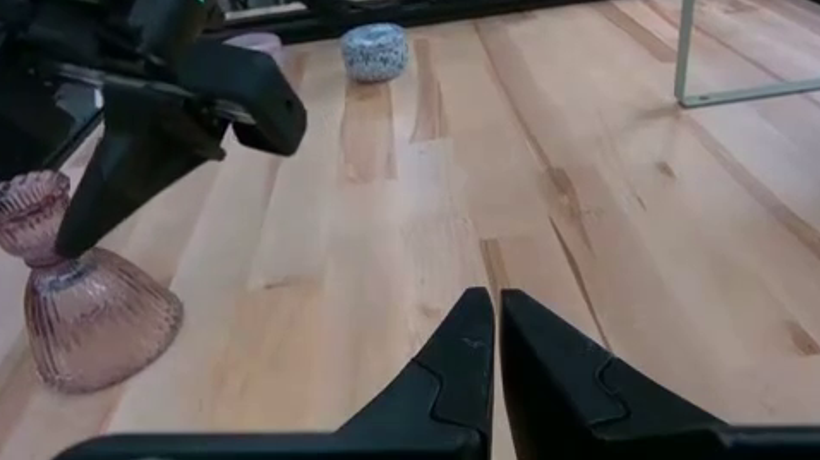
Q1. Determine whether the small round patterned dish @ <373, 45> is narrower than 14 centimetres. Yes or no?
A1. yes

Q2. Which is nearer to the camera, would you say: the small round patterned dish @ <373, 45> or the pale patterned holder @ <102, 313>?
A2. the pale patterned holder

